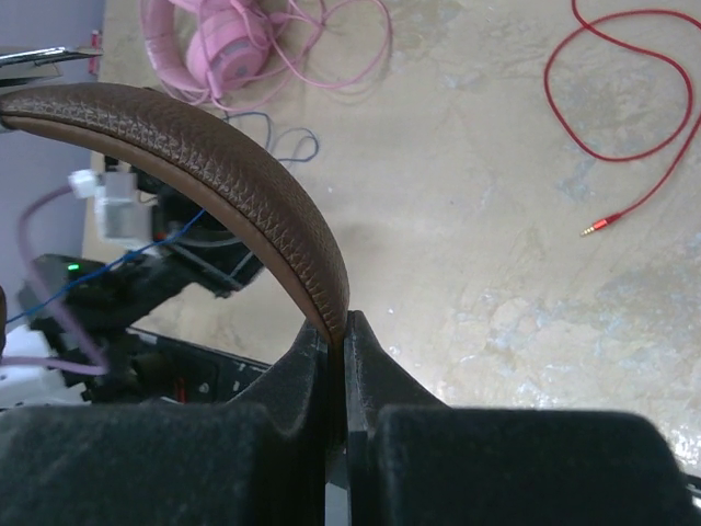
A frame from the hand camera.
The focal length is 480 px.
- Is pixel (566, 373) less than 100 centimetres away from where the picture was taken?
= yes
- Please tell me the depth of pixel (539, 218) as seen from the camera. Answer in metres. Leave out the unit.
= 0.478
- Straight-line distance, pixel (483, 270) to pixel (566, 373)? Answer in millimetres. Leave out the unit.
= 128
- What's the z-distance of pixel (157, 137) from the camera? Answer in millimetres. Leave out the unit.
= 99
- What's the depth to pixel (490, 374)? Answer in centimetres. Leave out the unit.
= 49.7
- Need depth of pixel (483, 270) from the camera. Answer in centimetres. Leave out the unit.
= 50.2
